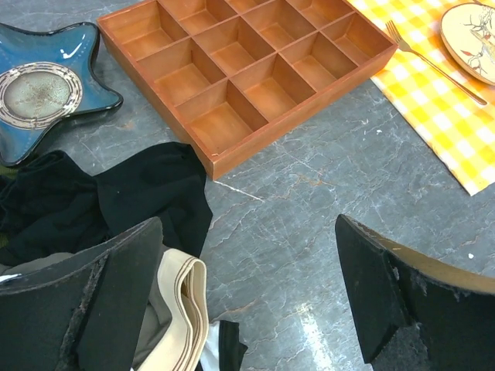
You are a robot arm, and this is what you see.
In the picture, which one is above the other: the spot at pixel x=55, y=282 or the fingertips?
the fingertips
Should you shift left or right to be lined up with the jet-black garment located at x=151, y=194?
left
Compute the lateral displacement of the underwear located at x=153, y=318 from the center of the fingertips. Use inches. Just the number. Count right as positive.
-3.6
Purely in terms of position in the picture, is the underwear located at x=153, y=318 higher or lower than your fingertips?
lower
